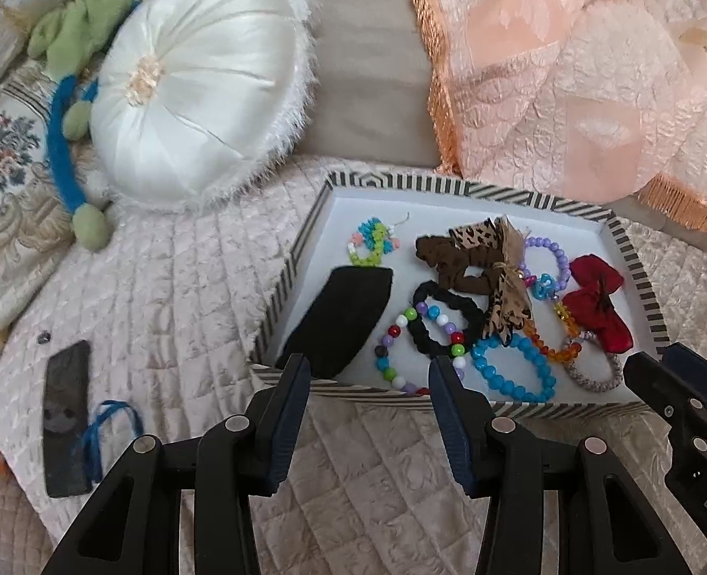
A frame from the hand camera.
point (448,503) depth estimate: 16.1 cm
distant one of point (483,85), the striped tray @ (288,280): point (483,85)
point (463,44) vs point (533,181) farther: point (533,181)
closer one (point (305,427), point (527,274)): point (305,427)
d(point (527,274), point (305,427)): 22.4 cm
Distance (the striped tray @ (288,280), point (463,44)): 31.2 cm
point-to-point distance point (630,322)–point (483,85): 29.6 cm
